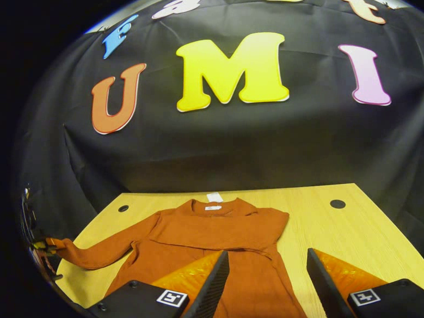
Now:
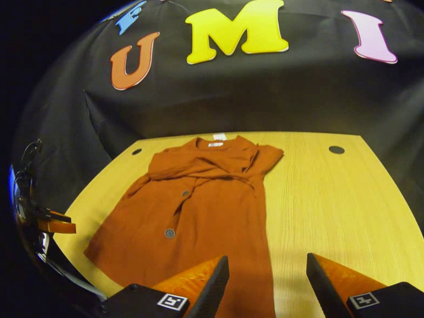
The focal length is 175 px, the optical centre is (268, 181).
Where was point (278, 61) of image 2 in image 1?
[277, 112]
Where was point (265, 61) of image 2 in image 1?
[264, 113]
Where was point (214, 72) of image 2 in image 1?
[208, 125]
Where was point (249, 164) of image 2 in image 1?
[258, 232]
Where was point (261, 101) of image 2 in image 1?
[259, 159]
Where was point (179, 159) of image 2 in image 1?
[178, 225]
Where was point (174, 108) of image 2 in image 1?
[163, 164]
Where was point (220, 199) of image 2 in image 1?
[242, 272]
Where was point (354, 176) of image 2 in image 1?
[355, 229]
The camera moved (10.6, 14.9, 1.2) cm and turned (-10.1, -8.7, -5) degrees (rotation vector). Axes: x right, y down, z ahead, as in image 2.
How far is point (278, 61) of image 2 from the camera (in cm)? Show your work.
In image 1: (277, 112)
Lens distortion: too large to triangulate
Depth ≈ 48.5 cm
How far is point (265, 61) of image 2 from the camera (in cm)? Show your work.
In image 1: (264, 113)
Lens distortion: too large to triangulate
Depth ≈ 48.9 cm
